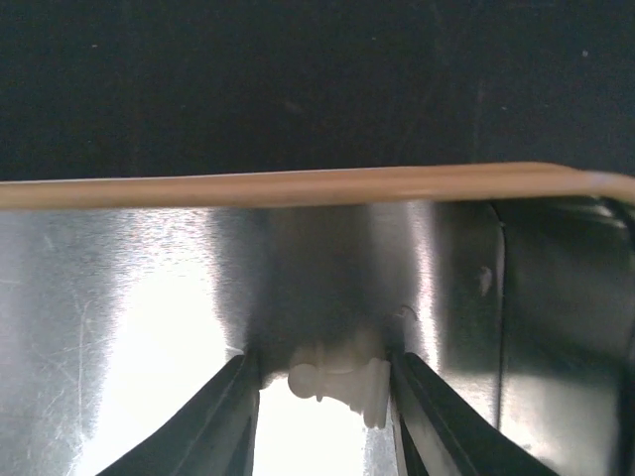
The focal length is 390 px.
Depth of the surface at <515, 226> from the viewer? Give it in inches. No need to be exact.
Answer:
Estimated at 3 inches.
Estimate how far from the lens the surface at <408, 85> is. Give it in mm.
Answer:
Looks like 91 millimetres.
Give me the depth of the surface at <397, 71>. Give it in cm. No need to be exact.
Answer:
Around 9 centimetres.
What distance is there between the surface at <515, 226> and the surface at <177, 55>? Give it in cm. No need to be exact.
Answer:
I get 9 centimetres.
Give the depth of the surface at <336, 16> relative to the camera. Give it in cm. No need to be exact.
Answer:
Roughly 9 centimetres from the viewpoint.
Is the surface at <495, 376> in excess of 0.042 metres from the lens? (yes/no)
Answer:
yes
